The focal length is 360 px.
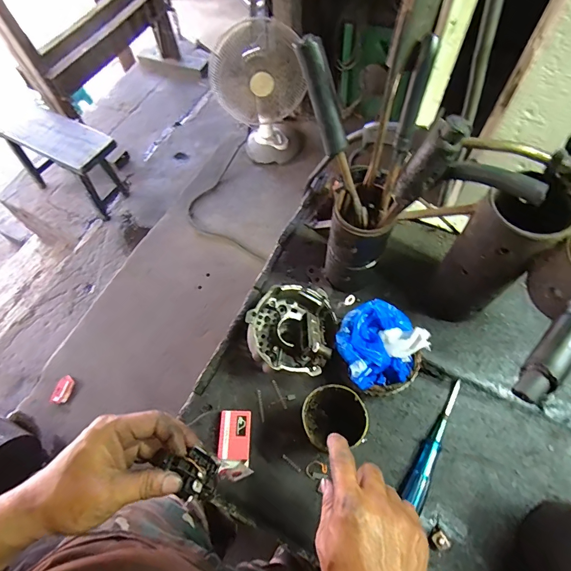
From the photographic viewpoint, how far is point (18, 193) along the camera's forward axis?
7.333ft

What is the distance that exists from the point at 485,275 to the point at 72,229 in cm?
225.9

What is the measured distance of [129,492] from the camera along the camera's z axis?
0.991 ft

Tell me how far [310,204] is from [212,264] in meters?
1.006

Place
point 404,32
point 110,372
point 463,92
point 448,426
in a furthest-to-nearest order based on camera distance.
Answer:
point 110,372, point 448,426, point 463,92, point 404,32

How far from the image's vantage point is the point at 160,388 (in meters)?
1.464

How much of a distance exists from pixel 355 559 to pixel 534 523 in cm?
30.7

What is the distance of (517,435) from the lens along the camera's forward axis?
1.613 ft

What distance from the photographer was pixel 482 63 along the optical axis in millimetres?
420

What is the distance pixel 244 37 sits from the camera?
4.802ft

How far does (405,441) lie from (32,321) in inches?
75.89

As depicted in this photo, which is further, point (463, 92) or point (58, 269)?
point (58, 269)

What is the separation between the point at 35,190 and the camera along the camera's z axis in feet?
7.354

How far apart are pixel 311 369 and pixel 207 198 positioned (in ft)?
4.867

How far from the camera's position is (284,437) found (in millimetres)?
517

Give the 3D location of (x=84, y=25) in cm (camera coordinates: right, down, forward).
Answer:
(-114.3, -148.0, 205.6)

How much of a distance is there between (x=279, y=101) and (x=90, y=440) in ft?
5.790

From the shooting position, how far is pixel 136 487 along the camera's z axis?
1.004ft

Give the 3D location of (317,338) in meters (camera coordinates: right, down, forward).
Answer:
(0.043, 0.071, 0.485)

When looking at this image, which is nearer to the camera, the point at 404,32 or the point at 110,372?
the point at 404,32

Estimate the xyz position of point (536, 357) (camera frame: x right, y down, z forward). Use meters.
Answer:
(0.212, 0.061, 0.306)

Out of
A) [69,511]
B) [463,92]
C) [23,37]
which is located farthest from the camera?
[23,37]

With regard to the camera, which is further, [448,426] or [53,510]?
[448,426]
